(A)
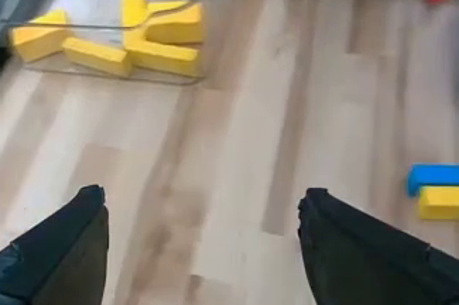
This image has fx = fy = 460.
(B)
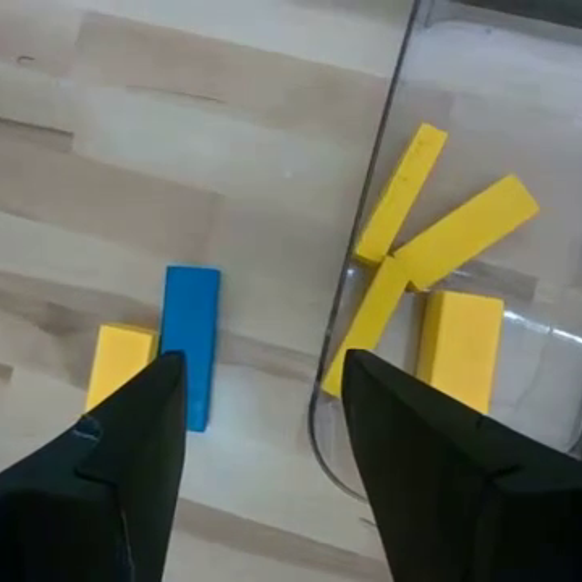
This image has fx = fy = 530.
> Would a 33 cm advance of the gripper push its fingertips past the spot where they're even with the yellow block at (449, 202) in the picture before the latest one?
yes
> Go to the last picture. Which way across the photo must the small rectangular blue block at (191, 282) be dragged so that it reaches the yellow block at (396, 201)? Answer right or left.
right
